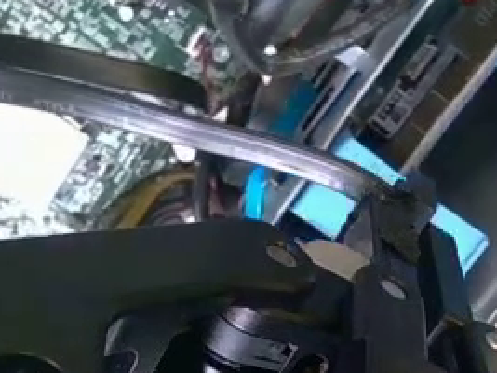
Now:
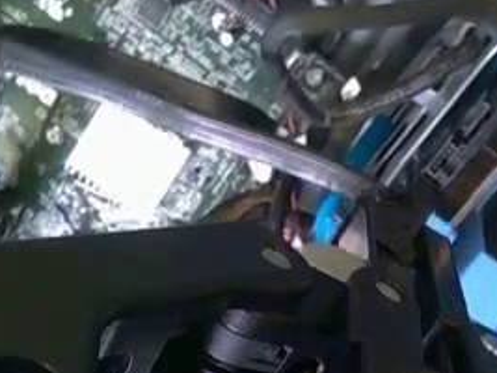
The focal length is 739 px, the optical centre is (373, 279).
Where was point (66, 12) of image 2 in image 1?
out of view
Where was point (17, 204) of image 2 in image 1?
out of view
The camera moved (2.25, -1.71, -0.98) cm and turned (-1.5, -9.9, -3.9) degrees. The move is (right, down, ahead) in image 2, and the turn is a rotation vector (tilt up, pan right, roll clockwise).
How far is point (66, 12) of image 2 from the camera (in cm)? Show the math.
Same point in image 1: out of view, so can't triangulate
Depth by eye ≈ 32.1 cm
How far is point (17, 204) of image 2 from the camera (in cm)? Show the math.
Same point in image 1: out of view, so can't triangulate
Depth by eye ≈ 35.8 cm
